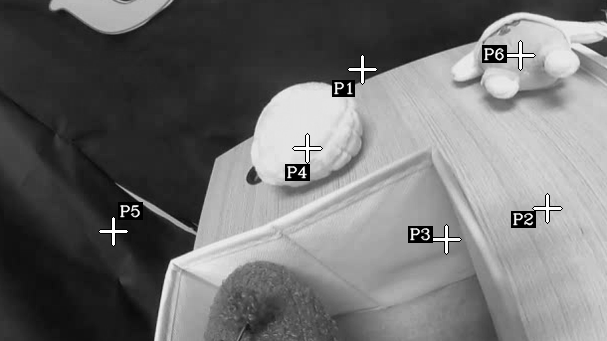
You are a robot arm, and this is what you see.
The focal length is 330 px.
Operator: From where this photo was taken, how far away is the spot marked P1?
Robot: 64.1 cm, roughly.
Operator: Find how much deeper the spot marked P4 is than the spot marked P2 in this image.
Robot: Close to 14.2 cm.
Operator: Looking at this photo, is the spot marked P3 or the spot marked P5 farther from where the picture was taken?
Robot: The spot marked P5 is the more distant one.
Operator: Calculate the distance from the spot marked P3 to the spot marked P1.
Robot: Around 53.8 cm.
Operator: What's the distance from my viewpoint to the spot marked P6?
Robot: 29.3 cm.
